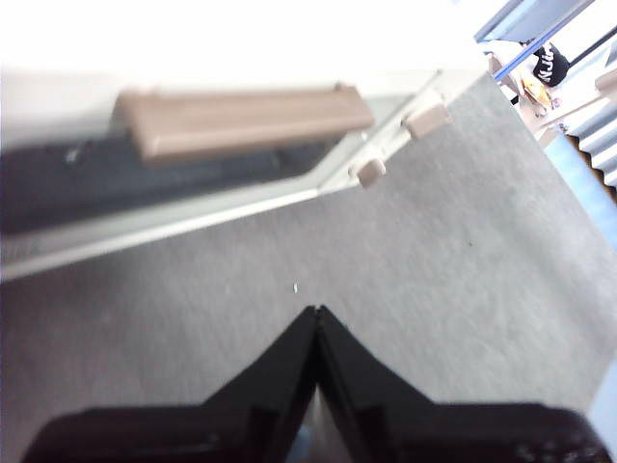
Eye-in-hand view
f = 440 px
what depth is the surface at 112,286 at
approx. 323 mm
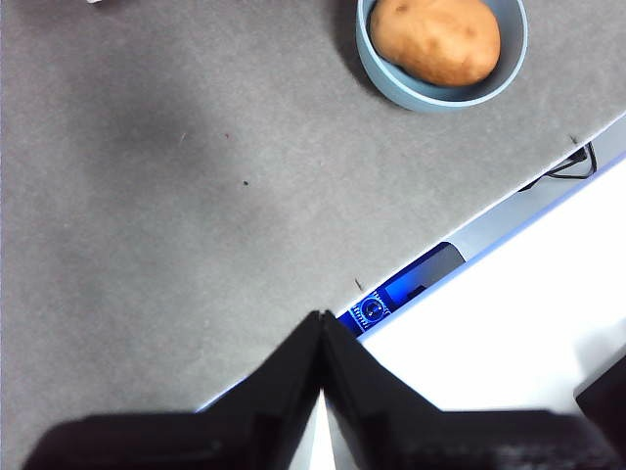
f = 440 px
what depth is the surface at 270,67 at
approx. 327 mm
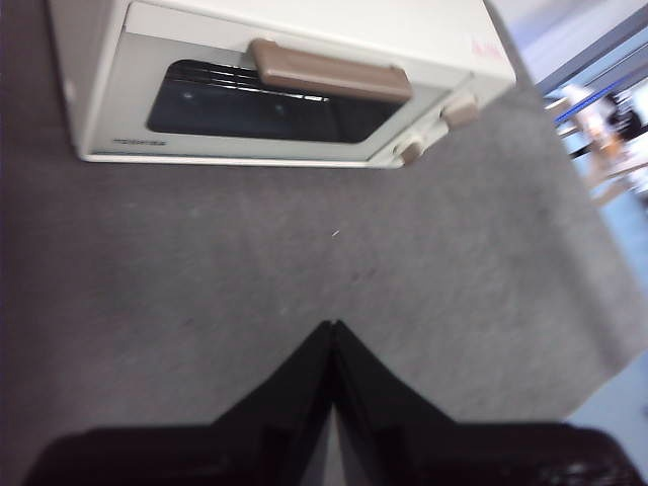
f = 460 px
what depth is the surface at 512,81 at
approx. 438 mm
